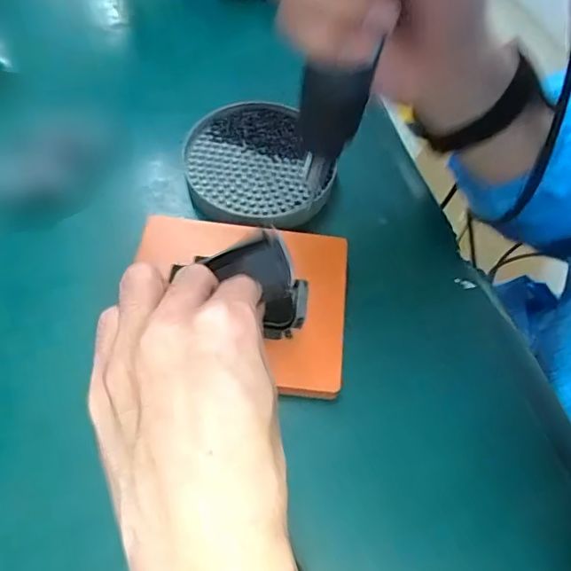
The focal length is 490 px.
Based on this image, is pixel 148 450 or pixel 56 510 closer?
pixel 148 450

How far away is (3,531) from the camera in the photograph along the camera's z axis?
26.2cm

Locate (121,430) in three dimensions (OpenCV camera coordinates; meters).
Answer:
(-0.063, 0.056, 0.190)

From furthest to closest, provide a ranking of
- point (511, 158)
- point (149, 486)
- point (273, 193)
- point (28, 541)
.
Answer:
point (273, 193) → point (511, 158) → point (28, 541) → point (149, 486)

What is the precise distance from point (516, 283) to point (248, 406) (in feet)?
1.226

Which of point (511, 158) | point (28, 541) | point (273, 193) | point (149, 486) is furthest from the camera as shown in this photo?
point (273, 193)

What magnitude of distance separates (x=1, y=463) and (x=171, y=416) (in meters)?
0.163

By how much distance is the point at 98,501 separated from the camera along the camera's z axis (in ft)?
0.936

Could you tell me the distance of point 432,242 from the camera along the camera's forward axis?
368mm

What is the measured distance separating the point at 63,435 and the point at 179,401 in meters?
0.157

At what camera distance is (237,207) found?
0.359 meters

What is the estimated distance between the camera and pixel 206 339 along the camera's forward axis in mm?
187

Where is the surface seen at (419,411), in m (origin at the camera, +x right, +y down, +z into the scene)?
(0.085, 0.080, 0.311)

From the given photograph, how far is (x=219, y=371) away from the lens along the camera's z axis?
0.183 meters

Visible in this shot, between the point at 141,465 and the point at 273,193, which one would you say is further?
the point at 273,193

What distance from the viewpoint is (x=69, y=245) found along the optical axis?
35.3 cm

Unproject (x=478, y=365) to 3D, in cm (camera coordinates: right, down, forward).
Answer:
(12.9, 5.4, 32.9)

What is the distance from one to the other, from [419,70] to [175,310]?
15.4cm

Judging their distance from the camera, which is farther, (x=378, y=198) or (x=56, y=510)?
(x=378, y=198)

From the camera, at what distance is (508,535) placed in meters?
0.275

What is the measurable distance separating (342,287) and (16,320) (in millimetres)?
212

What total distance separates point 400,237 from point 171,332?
229 mm

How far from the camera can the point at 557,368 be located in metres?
0.338
